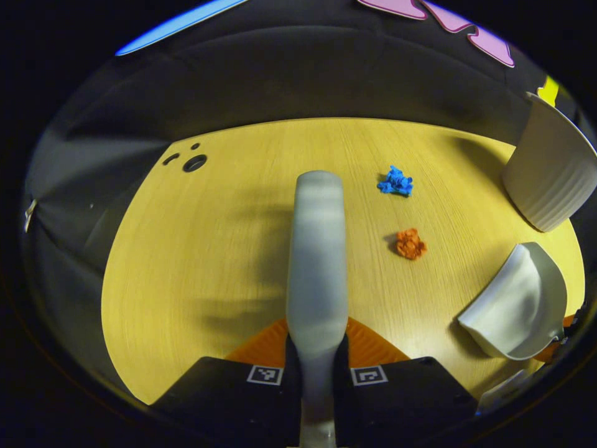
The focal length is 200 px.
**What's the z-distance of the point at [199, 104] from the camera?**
That's 304 millimeters.

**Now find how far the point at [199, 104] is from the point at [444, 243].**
They're about 504 millimeters apart.

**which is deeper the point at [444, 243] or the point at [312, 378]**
The point at [444, 243] lies farther out.

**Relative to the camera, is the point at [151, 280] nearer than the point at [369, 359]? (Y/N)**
N.

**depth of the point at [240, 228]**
Close to 239 millimeters.

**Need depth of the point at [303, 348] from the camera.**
I'd say 91 millimeters.

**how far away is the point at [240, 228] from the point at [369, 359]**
They're about 210 millimeters apart.

